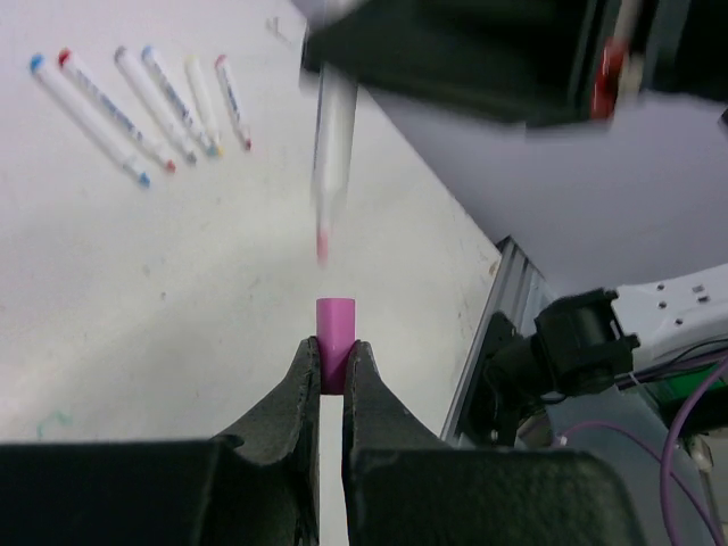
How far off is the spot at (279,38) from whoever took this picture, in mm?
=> 554 mm
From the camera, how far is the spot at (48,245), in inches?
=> 10.2 in
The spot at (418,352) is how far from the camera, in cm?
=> 44.3 cm
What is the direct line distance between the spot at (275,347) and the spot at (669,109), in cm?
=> 57.1 cm
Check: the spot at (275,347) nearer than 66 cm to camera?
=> Yes
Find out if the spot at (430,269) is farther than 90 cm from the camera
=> No
